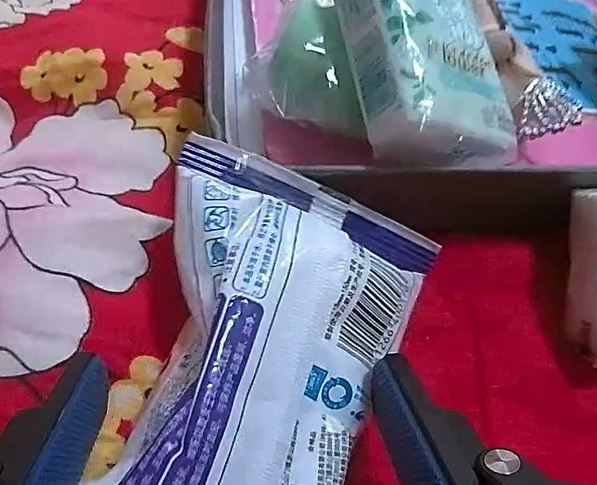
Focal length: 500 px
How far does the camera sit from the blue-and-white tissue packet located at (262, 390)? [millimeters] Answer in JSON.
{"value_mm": 101}

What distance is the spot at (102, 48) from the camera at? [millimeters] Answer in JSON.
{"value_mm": 204}

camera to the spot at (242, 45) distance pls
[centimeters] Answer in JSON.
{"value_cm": 21.6}

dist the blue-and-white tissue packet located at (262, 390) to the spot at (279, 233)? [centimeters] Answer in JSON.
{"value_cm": 3.6}

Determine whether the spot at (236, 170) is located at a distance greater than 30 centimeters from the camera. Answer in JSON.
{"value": false}

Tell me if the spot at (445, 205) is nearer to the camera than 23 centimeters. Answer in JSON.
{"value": true}

